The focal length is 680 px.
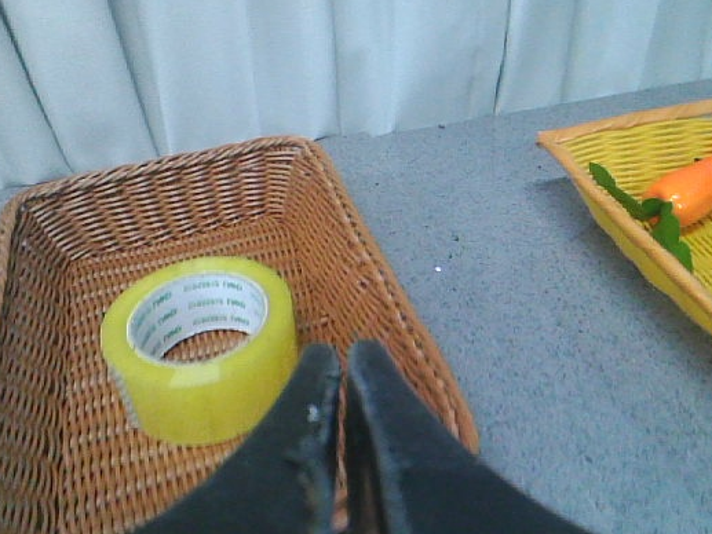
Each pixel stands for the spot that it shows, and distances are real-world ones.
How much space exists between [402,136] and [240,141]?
161 millimetres

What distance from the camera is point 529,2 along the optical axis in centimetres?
61.8

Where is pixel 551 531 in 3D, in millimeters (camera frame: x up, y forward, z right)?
(-22, 60, 17)

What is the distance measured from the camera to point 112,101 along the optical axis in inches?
23.19

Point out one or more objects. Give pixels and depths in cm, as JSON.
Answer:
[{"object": "brown basket", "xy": [26, 381], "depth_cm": 39.5}]

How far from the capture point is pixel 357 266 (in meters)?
0.431

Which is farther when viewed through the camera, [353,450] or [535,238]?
[535,238]

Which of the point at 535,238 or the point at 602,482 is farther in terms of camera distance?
the point at 535,238

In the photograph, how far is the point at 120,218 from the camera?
1.721ft

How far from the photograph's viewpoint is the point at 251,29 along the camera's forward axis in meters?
0.582

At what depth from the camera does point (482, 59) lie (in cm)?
64.2

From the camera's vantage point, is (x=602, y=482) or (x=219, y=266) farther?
(x=219, y=266)

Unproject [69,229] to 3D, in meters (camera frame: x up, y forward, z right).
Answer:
(0.029, 0.517, -0.220)

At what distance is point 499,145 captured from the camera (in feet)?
2.145

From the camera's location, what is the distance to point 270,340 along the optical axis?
14.76 inches

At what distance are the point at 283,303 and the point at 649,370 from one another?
22.9 centimetres

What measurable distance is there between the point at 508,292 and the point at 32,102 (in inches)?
16.91

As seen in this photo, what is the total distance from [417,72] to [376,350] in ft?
1.851
